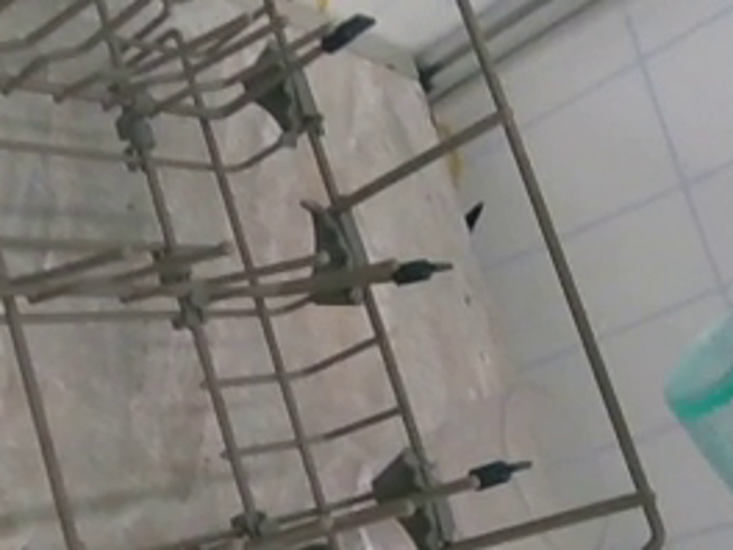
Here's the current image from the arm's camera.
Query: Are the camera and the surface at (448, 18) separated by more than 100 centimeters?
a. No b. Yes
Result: a
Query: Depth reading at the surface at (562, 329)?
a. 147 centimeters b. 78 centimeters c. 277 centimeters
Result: b
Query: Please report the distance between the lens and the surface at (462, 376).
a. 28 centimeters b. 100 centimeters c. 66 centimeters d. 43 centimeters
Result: c
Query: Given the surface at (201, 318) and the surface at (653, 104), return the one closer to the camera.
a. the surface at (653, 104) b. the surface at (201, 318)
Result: b
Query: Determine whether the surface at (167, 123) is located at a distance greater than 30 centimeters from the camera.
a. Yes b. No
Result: a
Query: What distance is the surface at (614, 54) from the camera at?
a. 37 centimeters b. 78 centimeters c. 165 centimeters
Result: b
